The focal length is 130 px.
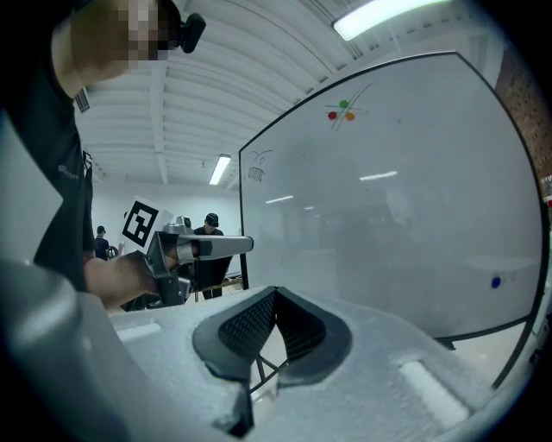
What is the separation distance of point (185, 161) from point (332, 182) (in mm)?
3158

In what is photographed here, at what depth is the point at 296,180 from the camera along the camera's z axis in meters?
0.466

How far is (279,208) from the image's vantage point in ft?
1.703

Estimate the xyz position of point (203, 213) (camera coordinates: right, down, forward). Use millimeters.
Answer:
(-1993, -235, 3254)

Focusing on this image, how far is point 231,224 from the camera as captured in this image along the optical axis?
143.88 inches

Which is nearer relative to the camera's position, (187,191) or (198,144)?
(198,144)

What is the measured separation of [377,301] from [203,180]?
4.046 meters

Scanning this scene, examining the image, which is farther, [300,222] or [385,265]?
[300,222]

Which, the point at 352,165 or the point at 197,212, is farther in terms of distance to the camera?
the point at 197,212

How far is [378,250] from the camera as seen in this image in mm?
286

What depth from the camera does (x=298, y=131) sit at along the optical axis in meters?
0.457

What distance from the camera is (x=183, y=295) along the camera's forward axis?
0.150m

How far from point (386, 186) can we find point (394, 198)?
3.9cm

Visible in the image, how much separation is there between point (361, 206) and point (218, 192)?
3.890 metres

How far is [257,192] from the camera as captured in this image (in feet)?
2.026

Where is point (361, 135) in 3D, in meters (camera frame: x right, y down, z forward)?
(0.253, -0.257, 0.306)

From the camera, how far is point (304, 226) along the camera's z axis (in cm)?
44.0

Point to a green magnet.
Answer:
(345, 105)
